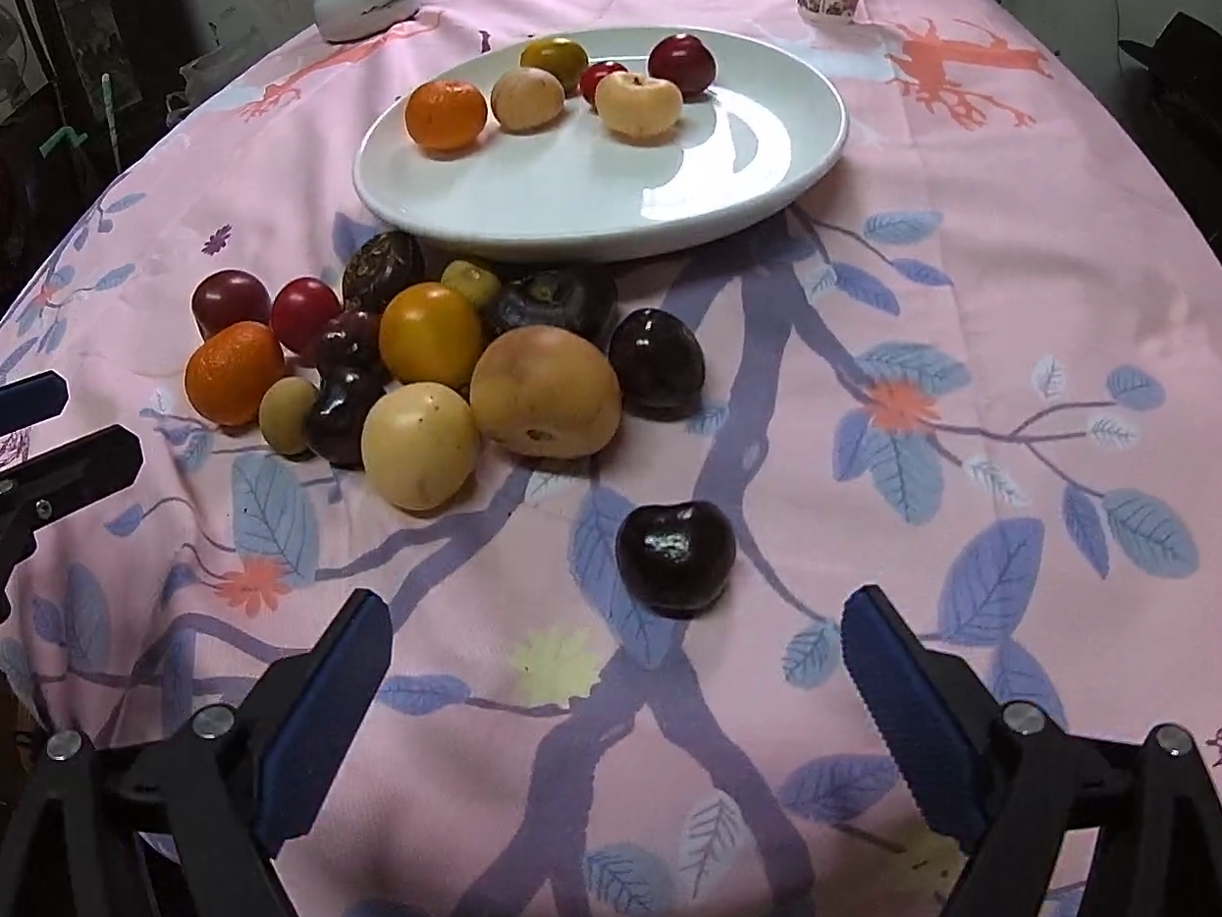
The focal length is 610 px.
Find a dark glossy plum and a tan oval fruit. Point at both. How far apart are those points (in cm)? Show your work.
Dark glossy plum: pixel (674, 553), depth ≈ 15.1 cm
Tan oval fruit: pixel (543, 389), depth ≈ 16.4 cm
Gap across the image ≈ 5.5 cm
Depth gap = 16.4 − 15.1 = 1.3 cm
Distance = √(gap across the image² + depth gap²) = √(5.5² + 1.3²) = 5.7 cm
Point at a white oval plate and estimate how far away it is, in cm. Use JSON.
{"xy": [565, 189], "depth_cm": 27.6}
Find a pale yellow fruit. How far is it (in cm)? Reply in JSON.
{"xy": [527, 96], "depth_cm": 29.6}
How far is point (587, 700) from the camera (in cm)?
14.6
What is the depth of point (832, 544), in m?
0.17
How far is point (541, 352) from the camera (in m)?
0.17
